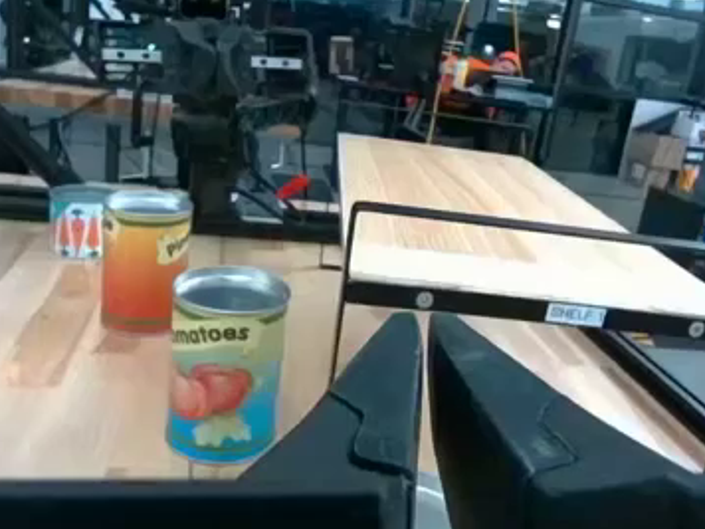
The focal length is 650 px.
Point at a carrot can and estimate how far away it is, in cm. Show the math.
Location: (147, 222)
Edge pixels: (143, 332), (148, 191)
Span in the image = √((148 - 143)² + (332 - 191)²) = 141 px
Physical span ≈ 10.8 cm
Distance = focal length × physical span / span in the image = 650 × 10.8 / 141 = 49.8 cm
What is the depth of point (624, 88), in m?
5.189
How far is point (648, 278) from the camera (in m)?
0.334
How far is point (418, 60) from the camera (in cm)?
443.5
